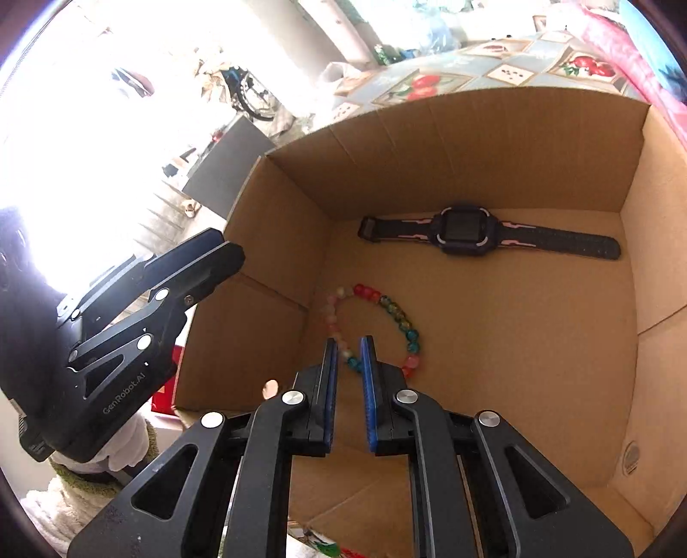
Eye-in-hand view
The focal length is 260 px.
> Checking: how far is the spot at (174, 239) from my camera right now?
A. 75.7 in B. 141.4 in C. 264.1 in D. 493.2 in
A
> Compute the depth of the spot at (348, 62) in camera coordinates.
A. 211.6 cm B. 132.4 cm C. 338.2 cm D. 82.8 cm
B
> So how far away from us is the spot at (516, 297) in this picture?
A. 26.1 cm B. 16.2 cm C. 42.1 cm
B
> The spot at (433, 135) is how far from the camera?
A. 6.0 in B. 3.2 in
A
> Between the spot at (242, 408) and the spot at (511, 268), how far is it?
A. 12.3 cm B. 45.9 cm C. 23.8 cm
C
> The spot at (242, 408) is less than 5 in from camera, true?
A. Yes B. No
B
